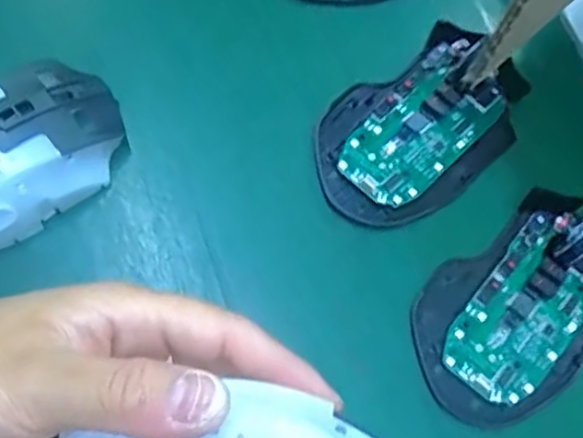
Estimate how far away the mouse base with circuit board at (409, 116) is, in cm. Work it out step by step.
Opposite edges: (326, 200), (511, 61)
Actual size ≈ 11.4 cm
Size in pixels = √((511 - 326)² + (200 - 61)²) = 231 px
Focal length ≈ 640 px
Depth = focal length × actual size / size in pixels = 640 × 11.4 / 231 = 31.6 cm
